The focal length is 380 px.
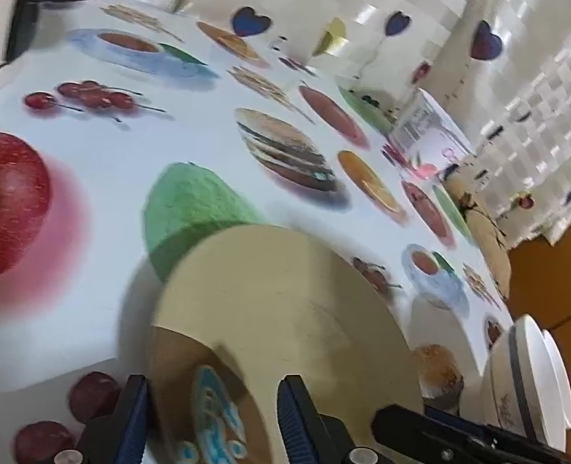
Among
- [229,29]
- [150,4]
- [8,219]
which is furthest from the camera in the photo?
[229,29]

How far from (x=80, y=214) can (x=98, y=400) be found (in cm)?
7.8

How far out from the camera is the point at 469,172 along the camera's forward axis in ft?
2.95

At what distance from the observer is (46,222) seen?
12.8 centimetres

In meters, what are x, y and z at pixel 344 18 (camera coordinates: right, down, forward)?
(0.088, -0.277, 0.432)

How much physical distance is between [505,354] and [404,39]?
1.453 ft

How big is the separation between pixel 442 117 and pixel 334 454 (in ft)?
1.57

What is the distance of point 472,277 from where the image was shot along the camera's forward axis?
0.43 meters

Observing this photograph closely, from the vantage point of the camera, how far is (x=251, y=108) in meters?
0.30

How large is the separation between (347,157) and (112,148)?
241 mm

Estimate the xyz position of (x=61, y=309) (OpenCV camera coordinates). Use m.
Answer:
(-0.078, 0.026, 0.113)

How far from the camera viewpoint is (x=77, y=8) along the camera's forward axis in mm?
254

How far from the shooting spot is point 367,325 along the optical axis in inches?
7.76

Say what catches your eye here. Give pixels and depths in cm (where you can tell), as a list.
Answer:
- beige plate (293,333): 16.9 cm
- curtain (459,1)

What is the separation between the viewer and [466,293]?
37.9 cm

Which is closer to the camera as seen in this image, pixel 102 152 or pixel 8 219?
pixel 8 219

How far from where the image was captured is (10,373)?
89mm

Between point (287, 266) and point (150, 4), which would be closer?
point (287, 266)
